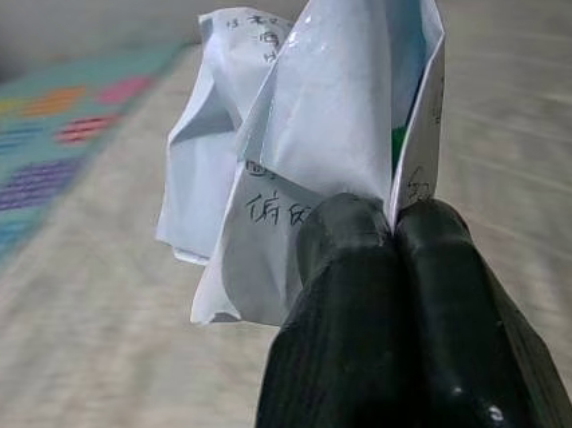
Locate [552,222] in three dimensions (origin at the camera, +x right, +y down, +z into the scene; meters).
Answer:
(0.269, 0.009, 0.523)

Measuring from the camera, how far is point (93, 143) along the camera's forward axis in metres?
1.001

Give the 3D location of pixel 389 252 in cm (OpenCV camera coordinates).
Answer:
(1.5, 0.6, 7.7)

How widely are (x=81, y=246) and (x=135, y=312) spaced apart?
18.7 cm

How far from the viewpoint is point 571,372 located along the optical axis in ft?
1.279

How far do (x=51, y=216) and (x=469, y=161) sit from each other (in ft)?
1.948

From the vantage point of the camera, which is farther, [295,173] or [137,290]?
[137,290]

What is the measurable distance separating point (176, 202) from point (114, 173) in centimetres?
77.4

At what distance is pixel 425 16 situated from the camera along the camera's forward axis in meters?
0.111

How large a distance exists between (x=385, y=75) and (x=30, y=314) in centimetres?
63.5

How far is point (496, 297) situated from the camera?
6.7 centimetres

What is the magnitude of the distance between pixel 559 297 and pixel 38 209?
2.415 ft

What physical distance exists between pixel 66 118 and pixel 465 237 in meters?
1.164

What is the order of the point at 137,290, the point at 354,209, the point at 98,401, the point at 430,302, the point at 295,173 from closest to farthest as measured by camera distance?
the point at 430,302 → the point at 354,209 → the point at 295,173 → the point at 98,401 → the point at 137,290

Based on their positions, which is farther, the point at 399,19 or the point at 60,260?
the point at 60,260

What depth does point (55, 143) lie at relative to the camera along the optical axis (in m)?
1.044

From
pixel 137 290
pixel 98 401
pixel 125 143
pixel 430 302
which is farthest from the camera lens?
pixel 125 143

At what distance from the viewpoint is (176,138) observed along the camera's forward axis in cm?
15.0

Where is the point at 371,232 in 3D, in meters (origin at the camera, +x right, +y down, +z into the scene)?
(0.013, 0.003, 0.084)

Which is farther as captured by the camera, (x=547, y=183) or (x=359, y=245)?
(x=547, y=183)

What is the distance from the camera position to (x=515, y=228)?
53.0 cm

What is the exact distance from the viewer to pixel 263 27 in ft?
0.442

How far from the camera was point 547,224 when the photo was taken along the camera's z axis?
1.716 ft
